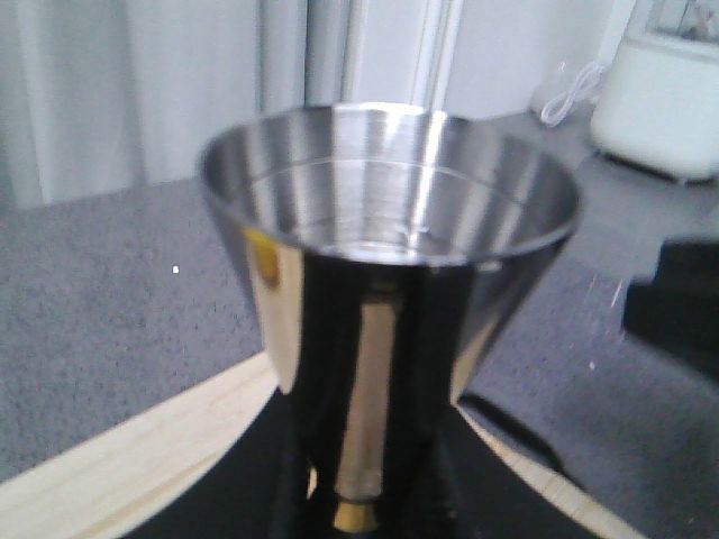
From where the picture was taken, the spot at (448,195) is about 11 cm away.
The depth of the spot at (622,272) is 55 cm.
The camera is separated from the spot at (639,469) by 34 cm.
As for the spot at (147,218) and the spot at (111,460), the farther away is the spot at (147,218).
